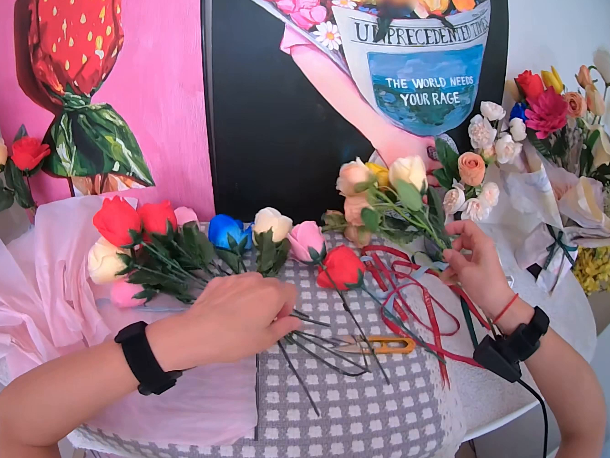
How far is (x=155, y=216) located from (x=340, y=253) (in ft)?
0.769

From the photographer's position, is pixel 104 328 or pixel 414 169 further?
pixel 414 169

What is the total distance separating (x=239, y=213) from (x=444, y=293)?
13.59 inches

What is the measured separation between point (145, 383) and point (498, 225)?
0.690 metres

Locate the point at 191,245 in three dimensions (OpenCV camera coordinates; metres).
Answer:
(-0.124, 0.018, 0.290)

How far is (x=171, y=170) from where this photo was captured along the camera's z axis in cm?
38.9

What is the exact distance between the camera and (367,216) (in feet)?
1.079

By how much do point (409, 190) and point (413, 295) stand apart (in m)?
0.153

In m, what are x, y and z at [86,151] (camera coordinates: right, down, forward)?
(-0.351, -0.133, 0.342)

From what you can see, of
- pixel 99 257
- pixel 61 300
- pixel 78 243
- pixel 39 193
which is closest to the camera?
pixel 61 300

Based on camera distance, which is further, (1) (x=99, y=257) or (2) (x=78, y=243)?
(2) (x=78, y=243)

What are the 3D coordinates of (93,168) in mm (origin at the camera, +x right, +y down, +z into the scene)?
(-345, -104, 360)

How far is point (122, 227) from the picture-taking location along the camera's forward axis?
0.830 ft

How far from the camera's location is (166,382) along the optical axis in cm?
17.1

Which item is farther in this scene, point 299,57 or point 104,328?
point 299,57

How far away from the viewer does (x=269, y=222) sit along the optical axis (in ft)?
1.210

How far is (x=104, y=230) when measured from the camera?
25.0cm

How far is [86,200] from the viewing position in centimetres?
36.1

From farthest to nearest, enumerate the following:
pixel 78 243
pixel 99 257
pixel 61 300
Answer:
pixel 78 243
pixel 99 257
pixel 61 300

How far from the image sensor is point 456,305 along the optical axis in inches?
14.27

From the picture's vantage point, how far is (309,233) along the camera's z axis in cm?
36.6

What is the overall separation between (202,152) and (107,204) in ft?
0.562

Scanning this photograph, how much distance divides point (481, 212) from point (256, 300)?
1.100 feet
